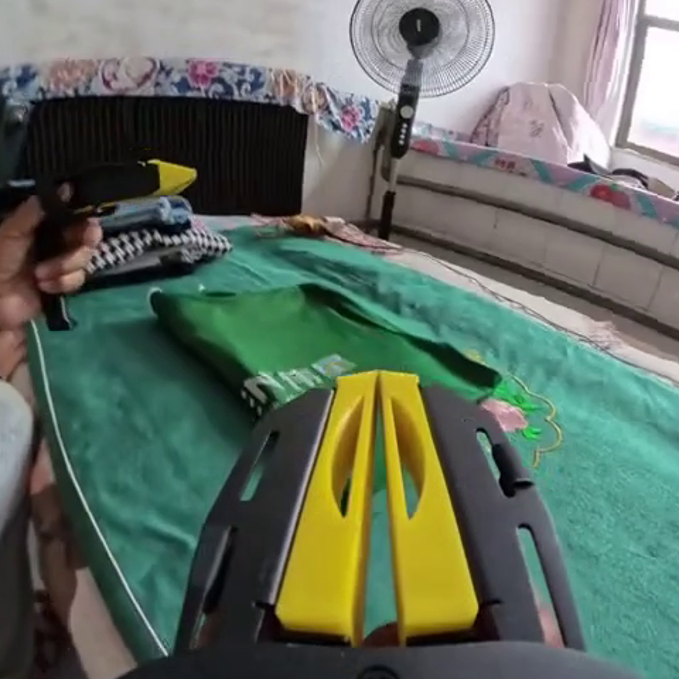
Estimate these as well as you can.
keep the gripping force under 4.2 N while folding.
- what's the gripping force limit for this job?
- 4.2 N
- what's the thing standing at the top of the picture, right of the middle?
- it's a standing fan with a round wire cage.
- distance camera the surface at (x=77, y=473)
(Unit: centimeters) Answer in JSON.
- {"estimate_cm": 32.1}
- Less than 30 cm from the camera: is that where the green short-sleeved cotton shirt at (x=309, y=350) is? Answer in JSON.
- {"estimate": false}
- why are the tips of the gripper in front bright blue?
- they aren't blue, the gripper's tips are yellow.
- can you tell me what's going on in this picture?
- someone is using a pair of black and yellow grippers over a bed with a teal cover, where a green piece of clothing is laid out near a small pile of folded clothes.
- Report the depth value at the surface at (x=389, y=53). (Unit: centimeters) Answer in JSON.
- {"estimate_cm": 118.2}
